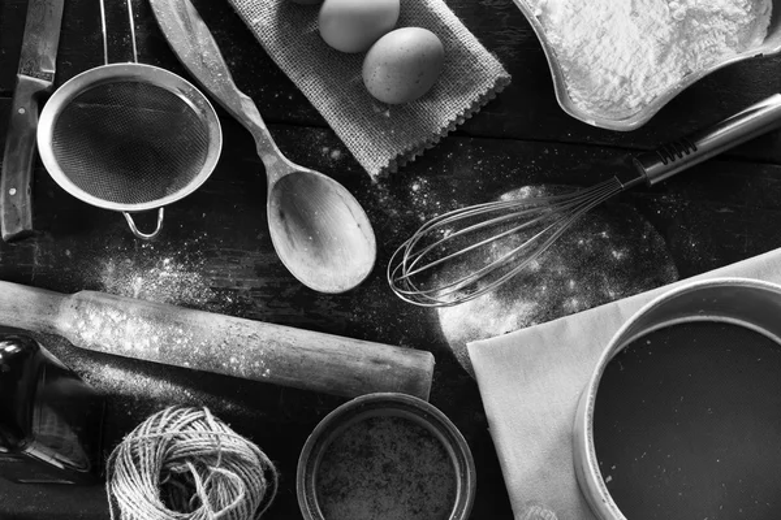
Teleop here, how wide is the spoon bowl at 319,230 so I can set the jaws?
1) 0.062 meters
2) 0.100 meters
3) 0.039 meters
1

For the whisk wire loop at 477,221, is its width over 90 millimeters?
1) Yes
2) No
2

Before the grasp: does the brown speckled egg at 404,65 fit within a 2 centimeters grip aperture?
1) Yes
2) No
2

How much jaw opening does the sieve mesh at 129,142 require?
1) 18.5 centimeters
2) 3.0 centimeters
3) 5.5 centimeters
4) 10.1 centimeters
4

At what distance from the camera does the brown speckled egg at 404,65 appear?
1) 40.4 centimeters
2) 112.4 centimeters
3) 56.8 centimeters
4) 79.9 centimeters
4

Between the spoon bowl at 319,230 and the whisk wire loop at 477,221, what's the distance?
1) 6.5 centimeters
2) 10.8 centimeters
2

